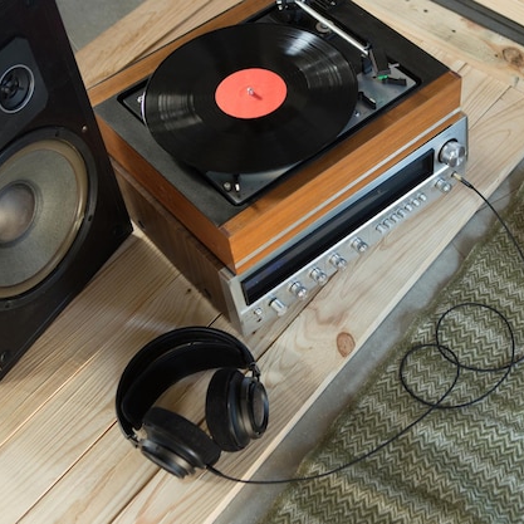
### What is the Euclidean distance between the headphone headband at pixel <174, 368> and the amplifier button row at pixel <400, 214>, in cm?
39.2

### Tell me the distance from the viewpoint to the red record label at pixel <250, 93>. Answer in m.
1.709

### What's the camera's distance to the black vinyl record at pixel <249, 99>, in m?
1.709

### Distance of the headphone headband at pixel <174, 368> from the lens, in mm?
1768

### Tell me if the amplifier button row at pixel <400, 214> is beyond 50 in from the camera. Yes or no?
yes

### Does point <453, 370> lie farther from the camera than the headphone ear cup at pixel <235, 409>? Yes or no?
yes

